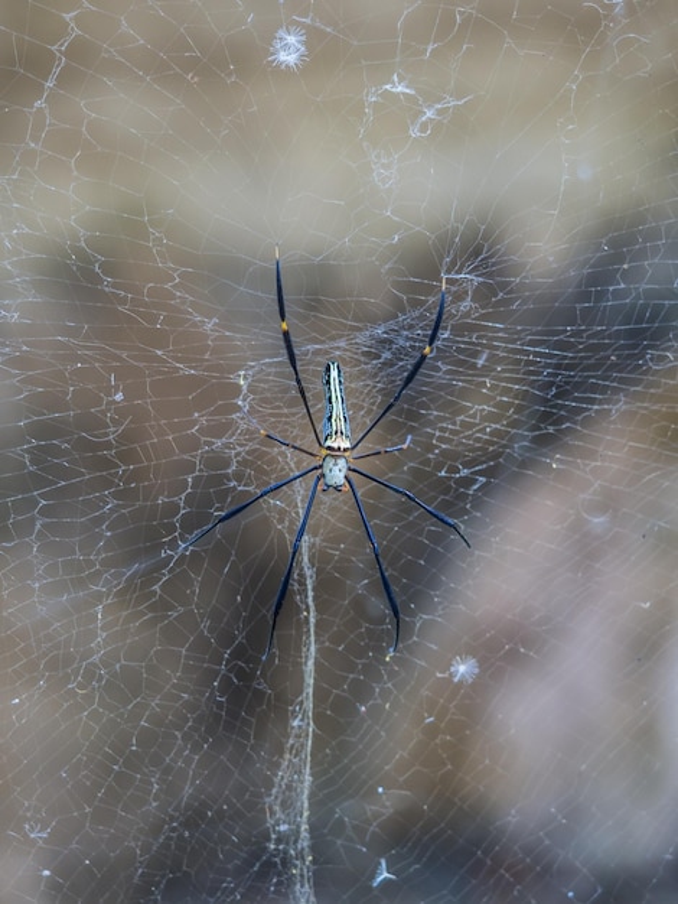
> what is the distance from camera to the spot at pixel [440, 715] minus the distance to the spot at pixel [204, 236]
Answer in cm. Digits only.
6.1
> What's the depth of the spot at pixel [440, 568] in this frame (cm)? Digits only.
37.8
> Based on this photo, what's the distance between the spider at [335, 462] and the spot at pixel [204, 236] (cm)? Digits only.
8.1
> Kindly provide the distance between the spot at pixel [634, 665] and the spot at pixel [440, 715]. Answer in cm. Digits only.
7.4
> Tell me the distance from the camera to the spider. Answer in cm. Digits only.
34.4
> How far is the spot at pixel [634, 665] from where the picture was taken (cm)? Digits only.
39.4
